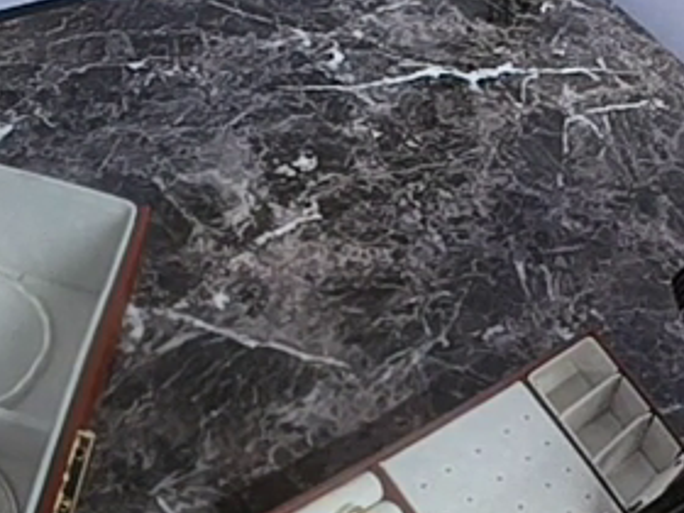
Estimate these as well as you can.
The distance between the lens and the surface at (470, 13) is 24.4 in.
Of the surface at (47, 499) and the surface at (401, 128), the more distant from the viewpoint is the surface at (401, 128).
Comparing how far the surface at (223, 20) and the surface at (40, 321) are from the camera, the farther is the surface at (223, 20).
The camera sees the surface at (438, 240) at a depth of 17.3 in.
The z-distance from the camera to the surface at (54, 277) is 12.9 in.
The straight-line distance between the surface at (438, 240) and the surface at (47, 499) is 10.4 in.
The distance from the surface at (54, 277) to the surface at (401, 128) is 9.4 in.
